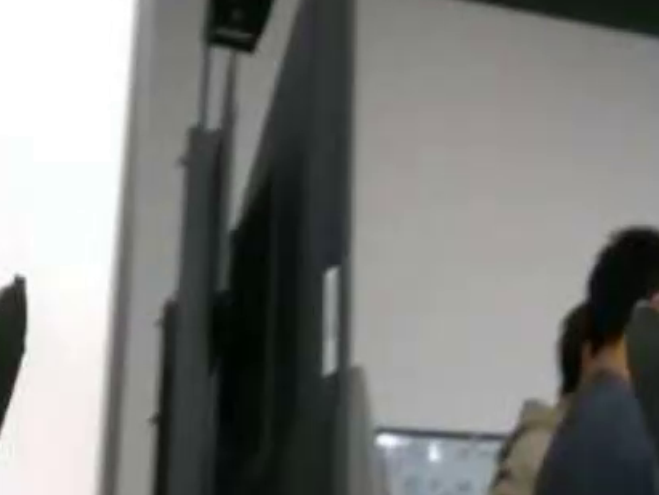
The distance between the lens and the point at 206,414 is 88.0 centimeters.
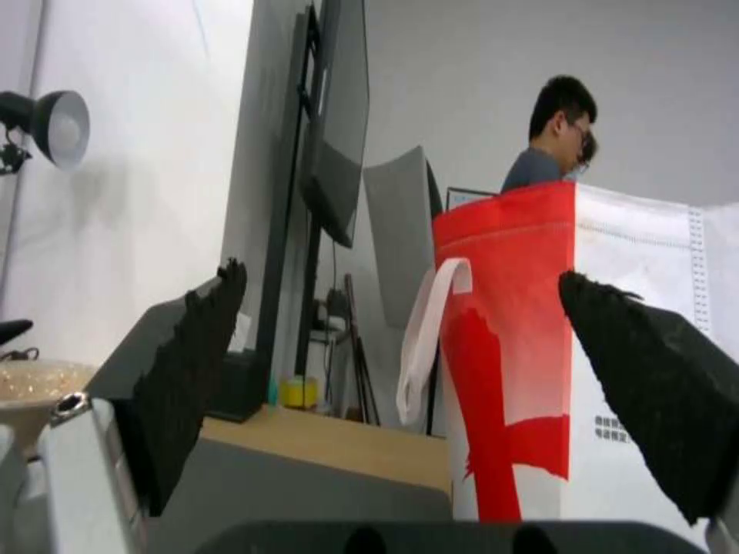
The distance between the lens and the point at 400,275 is 205.5 centimeters.
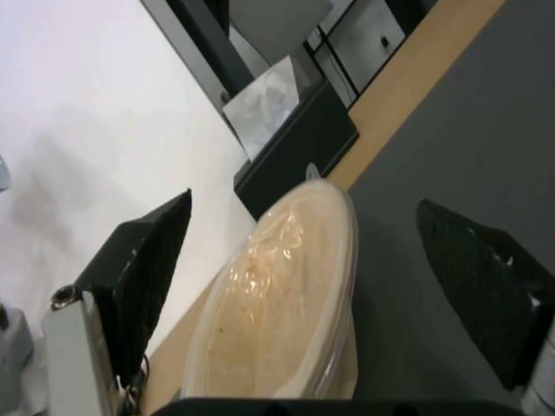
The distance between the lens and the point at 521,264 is 8.1 centimeters.
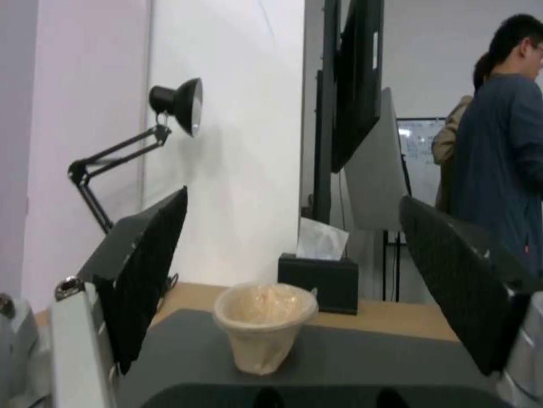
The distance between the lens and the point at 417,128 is 272.7 centimeters.
